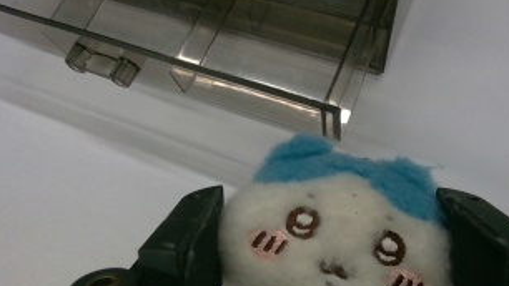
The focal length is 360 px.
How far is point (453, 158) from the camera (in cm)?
18.7
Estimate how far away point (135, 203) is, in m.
0.19
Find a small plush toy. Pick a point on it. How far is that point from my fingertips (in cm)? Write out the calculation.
Where the fingertips would meet: pixel (325, 210), depth ≈ 11.2 cm
Small plush toy: pixel (335, 243), depth ≈ 6.9 cm
Ahead = object depth − fingertip depth = 6.9 − 11.2 = -4.3 cm
Right of the fingertips ≈ -0.2 cm
Down from the fingertips ≈ 0.4 cm
Distance = √(ahead² + right² + down²) = √((-4.3)² + (-0.2)² + 0.4²) = 4.3 cm
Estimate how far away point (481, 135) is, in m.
0.19
